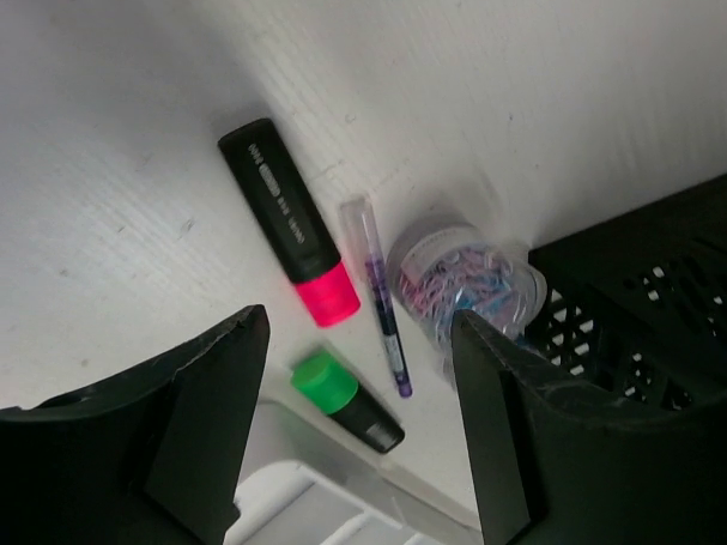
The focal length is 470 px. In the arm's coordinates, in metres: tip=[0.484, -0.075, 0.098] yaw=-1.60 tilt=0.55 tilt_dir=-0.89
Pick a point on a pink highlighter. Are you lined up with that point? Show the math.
Pink highlighter: at (254, 150)
Spot straight below the gripper: (297, 230)
Gap right in the picture ≈ -0.013 m
Gap up in the picture ≈ 0.036 m
Picture right, in the arm's axes = (cos(yaw), sin(yaw)) = (cos(-1.60), sin(-1.60)) = (-0.029, -1.000)
Picture up, in the arm's axes = (-sin(yaw), cos(yaw)) = (1.000, -0.029)
Move = gap right * picture right + gap up * picture up = -0.013 * (-0.029, -1.000) + 0.036 * (1.000, -0.029) = (0.036, 0.012) m
Target = tip + move = (0.484, -0.075) + (0.036, 0.012) = (0.520, -0.063) m
Length of the move = sqrt(0.036^2 + 0.012^2) = 0.038 m
Lined up (within 0.02 m)? 0.038 >= 0.02, so no
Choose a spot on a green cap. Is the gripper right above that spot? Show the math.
Green cap: at (323, 380)
Spot straight below the gripper: (297, 230)
Gap right in the picture ≈ 0.007 m
Gap up in the picture ≈ -0.091 m
Picture right, in the arm's axes = (cos(yaw), sin(yaw)) = (cos(-1.60), sin(-1.60)) = (-0.029, -1.000)
Picture up, in the arm's axes = (-sin(yaw), cos(yaw)) = (1.000, -0.029)
Move = gap right * picture right + gap up * picture up = 0.007 * (-0.029, -1.000) + (-0.091) * (1.000, -0.029) = (-0.091, -0.004) m
Target = tip + move = (0.484, -0.075) + (-0.091, -0.004) = (0.393, -0.079) m
Length of the move = sqrt((-0.091)^2 + (-0.004)^2) = 0.091 m
Lined up (within 0.02 m)? 0.091 >= 0.02, so no
